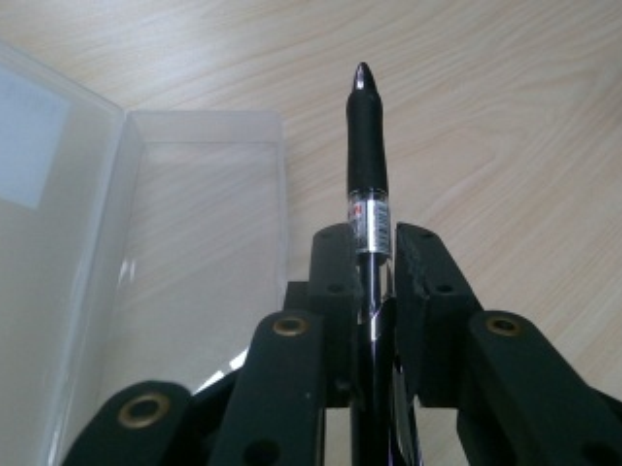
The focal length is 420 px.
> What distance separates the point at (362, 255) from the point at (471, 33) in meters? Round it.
0.26 m.
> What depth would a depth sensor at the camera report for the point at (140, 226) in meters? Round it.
0.19 m.
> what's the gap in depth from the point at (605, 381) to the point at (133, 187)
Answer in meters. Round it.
0.03 m.
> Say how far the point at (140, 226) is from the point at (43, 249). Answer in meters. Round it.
0.04 m.
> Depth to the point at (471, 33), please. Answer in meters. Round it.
0.29 m.
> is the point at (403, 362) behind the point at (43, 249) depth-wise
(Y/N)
N.
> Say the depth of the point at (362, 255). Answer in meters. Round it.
0.10 m.
